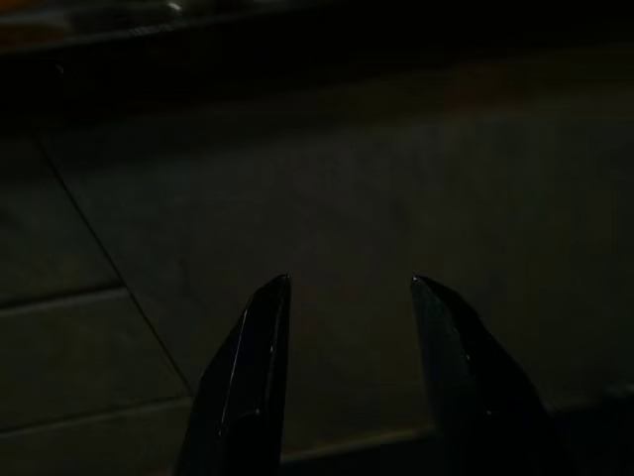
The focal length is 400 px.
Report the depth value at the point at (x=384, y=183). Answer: 422 millimeters
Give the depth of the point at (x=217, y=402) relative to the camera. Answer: 69 millimeters
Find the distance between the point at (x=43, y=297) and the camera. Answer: 464 millimeters
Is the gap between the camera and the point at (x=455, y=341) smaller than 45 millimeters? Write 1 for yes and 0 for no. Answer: 0
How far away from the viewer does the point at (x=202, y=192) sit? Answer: 402 millimeters
